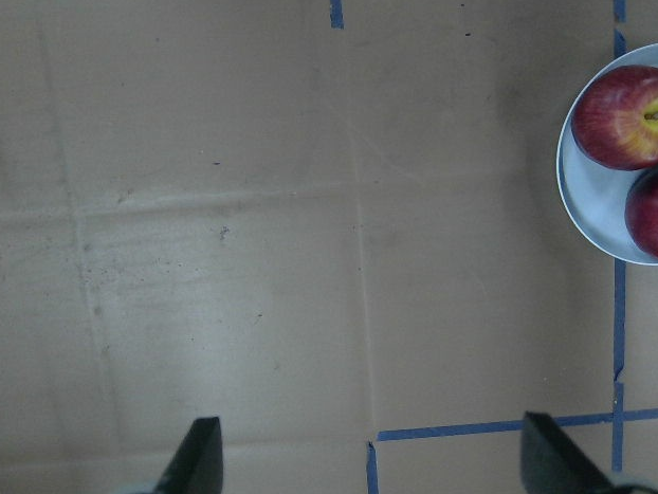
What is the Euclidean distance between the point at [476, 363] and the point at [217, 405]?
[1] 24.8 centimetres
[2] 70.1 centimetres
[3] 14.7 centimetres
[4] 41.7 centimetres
[1]

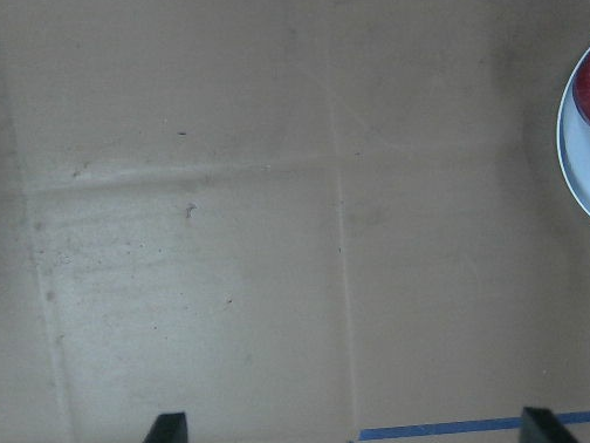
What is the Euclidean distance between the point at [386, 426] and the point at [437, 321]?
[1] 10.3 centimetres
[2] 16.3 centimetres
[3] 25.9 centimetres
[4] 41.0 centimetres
[1]

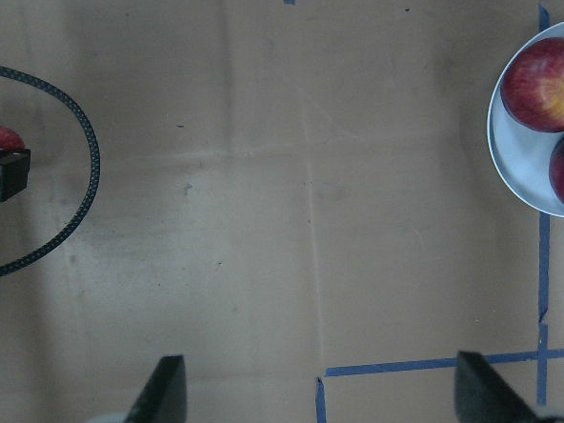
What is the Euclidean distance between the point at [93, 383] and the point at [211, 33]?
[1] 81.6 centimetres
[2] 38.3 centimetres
[2]

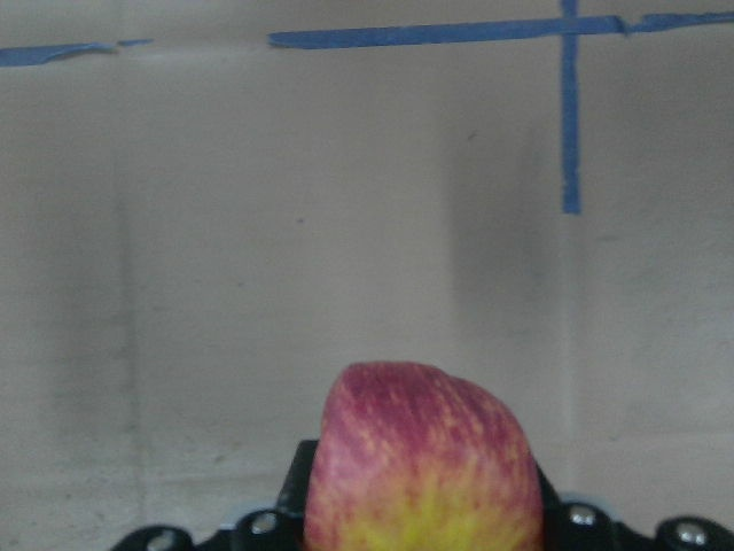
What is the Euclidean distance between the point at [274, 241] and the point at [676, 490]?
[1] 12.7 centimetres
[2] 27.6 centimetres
[2]

